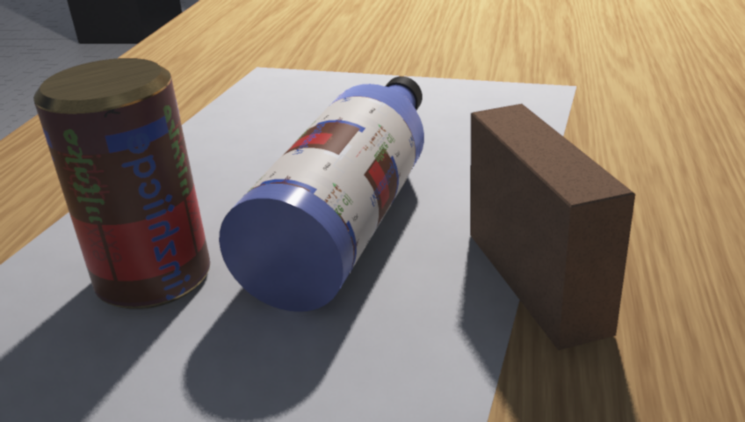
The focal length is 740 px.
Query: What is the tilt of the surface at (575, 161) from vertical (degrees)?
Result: around 90 degrees
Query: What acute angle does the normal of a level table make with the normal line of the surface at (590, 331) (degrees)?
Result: around 90 degrees
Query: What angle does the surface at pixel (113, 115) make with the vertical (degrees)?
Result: around 0 degrees
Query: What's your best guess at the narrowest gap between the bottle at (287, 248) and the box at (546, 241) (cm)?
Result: around 4.3 cm
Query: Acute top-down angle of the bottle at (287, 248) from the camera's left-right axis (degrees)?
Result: around 71 degrees
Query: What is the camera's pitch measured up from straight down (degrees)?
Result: around 59 degrees
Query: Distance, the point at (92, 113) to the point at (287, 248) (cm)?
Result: around 11.1 cm
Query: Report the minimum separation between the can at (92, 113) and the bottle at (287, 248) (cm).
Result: around 2.1 cm
